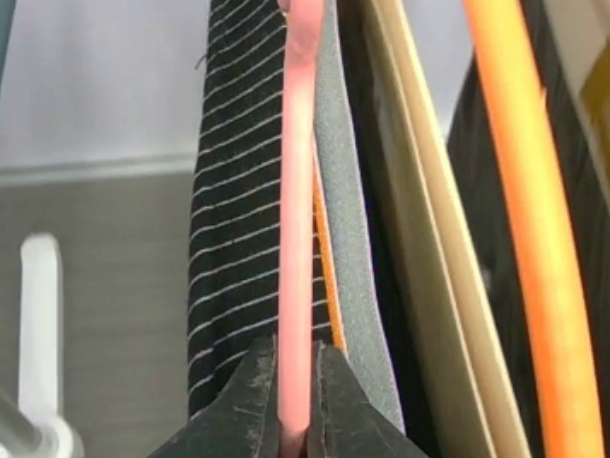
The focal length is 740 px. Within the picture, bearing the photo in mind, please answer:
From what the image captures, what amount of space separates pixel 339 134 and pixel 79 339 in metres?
0.49

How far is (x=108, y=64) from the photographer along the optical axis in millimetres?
626

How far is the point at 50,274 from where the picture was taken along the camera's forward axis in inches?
24.05

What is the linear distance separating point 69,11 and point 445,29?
30.8cm

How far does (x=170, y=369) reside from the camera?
581mm

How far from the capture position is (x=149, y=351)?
590 millimetres

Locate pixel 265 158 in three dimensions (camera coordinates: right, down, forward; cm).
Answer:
(-0.9, -1.5, 16.4)

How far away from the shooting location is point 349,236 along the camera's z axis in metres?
0.15

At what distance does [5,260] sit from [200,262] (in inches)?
20.88

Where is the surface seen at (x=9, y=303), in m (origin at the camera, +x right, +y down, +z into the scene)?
(-0.248, 0.062, 0.613)

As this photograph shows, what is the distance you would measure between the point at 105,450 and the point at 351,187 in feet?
1.48

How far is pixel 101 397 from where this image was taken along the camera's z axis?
1.859ft

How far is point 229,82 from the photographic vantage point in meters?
0.18

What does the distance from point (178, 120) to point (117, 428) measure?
28.5 centimetres

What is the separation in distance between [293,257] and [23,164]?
0.65 m

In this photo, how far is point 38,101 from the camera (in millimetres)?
647

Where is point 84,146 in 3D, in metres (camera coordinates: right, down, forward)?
(-0.207, -0.077, 0.697)

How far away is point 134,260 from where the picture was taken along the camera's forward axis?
0.64 m
